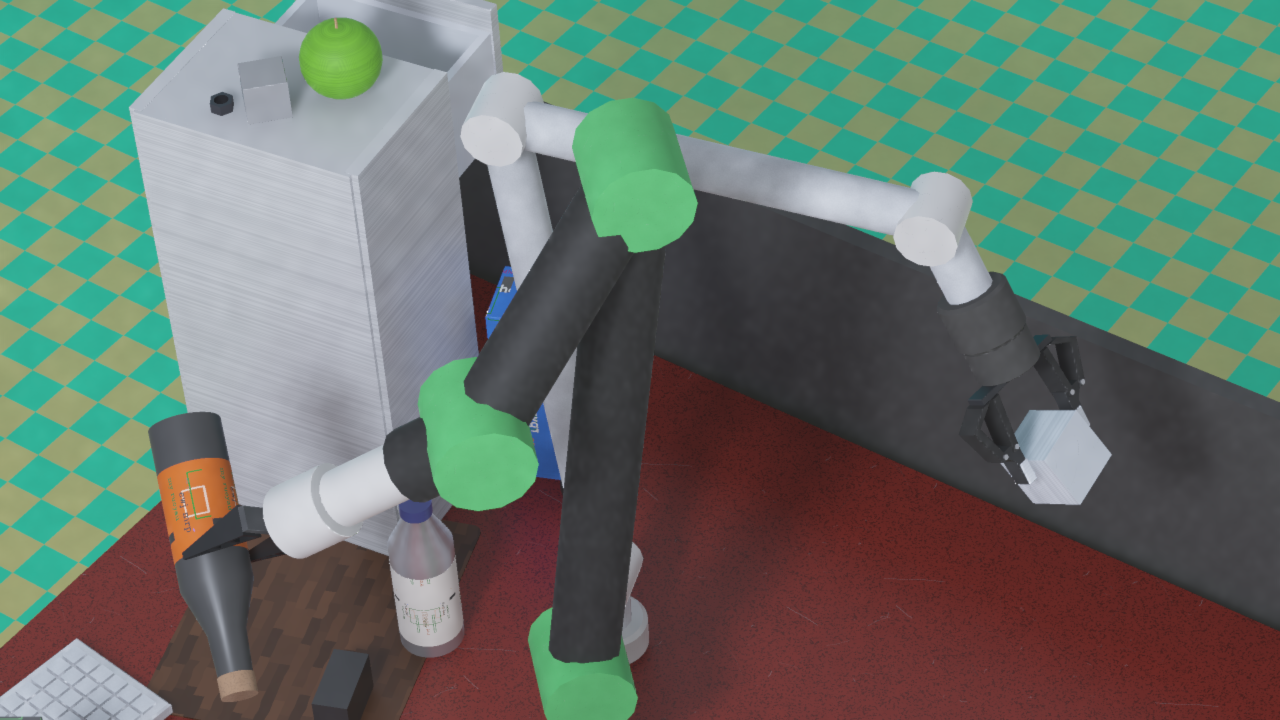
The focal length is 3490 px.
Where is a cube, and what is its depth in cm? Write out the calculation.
Position in the image: (1060, 456)
Opposite edges: (1063, 410), (1063, 503)
Apparent size = 503 - 410 = 93 px
Real size ≈ 7.7 cm
Depth = focal length · real size / apparent size = 3490 · 7.7 / 93 = 289.0 cm
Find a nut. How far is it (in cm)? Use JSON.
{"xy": [221, 103], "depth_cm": 307.1}
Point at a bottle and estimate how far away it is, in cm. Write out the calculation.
Position in the image: (188, 518)
Opposite edges: (182, 414), (240, 700)
Apparent size = √((240 - 182)² + (700 - 414)²) = 292 px
Real size ≈ 23.6 cm
Depth = focal length · real size / apparent size = 3490 · 23.6 / 292 = 282.1 cm
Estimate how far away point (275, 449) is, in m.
3.293
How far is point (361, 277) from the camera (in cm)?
306.8
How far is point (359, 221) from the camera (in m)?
3.026
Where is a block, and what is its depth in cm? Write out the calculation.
Position in the image: (344, 687)
Opposite edges: (321, 679), (368, 697)
Apparent size = √((368 - 321)² + (697 - 679)²) = 50 px
Real size ≈ 4.8 cm
Depth = focal length · real size / apparent size = 3490 · 4.8 / 50 = 335.0 cm
